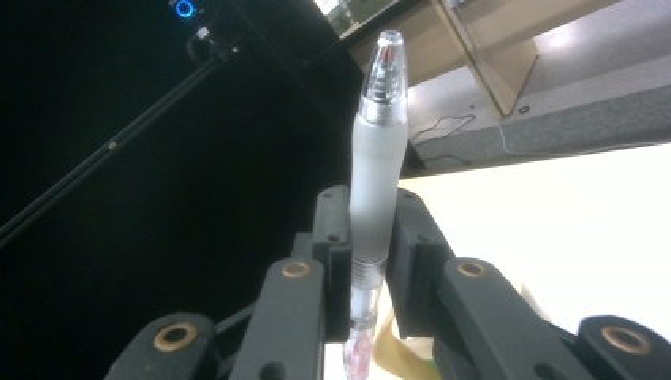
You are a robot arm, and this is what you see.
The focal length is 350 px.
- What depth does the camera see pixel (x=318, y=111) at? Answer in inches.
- Pixel (x=318, y=111) sits about 56.4 in away.
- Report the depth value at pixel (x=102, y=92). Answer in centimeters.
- That's 108.0 cm.
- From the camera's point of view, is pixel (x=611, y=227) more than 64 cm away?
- No
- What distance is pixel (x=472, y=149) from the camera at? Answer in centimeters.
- Depth: 184.3 cm.
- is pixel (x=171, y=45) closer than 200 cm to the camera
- Yes
